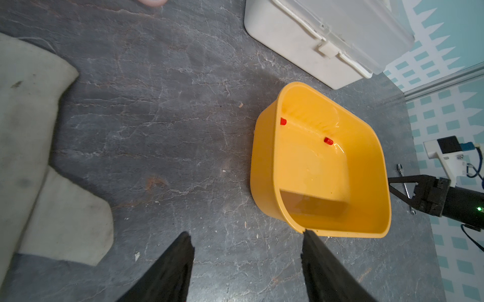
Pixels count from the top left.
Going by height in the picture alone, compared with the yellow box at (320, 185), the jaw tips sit lower.
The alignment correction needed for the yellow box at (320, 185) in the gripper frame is 13cm to the right and 9cm down.
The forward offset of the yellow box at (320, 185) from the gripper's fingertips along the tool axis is 16cm.
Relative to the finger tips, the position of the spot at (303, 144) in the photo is higher.
